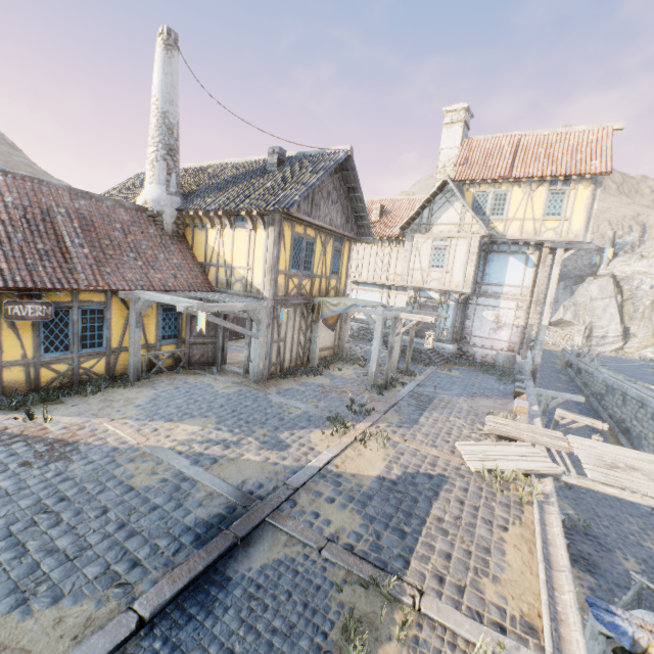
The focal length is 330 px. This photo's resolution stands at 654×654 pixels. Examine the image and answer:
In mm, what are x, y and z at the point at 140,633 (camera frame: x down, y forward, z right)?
(3289, 3514, -2004)

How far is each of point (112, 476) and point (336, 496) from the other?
406 centimetres

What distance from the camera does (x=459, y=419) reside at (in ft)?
33.9

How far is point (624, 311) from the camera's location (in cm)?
4225

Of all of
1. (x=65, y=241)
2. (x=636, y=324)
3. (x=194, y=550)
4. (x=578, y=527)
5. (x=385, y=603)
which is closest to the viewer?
(x=385, y=603)

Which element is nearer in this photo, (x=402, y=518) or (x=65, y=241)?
(x=402, y=518)

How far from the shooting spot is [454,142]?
19578 mm

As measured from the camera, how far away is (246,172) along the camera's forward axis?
13648 mm

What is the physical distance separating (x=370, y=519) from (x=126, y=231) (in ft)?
37.3

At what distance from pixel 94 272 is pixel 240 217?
487 centimetres

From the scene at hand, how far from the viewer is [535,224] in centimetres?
1639

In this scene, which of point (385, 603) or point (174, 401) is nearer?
point (385, 603)

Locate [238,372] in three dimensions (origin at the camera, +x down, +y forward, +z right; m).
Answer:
(1.70, 12.23, -3.31)

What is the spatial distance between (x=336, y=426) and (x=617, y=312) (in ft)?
164

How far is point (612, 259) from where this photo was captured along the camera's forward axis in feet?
150

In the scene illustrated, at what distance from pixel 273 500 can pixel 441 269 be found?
16.0 m

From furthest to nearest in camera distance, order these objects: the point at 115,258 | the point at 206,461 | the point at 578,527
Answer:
the point at 578,527 > the point at 115,258 > the point at 206,461

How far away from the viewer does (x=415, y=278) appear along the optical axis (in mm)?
19281

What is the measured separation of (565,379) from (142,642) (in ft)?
92.5

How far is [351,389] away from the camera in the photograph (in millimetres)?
12016

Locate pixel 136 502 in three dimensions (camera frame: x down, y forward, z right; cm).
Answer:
(286, 534, -311)

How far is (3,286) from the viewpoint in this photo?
7.34m

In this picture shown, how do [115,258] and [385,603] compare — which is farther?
[115,258]
